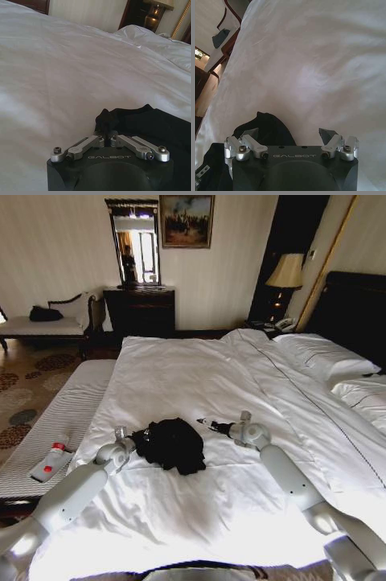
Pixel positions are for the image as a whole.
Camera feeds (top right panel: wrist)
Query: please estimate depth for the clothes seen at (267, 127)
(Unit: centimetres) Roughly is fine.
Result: 30 cm.
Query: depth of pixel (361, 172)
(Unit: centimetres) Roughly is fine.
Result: 17 cm.
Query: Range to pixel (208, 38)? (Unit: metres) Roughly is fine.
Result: 3.71 m.
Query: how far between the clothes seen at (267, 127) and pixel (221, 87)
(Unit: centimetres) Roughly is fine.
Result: 50 cm.
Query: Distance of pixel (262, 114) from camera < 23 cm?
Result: No.
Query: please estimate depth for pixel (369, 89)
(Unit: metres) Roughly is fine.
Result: 0.22 m.
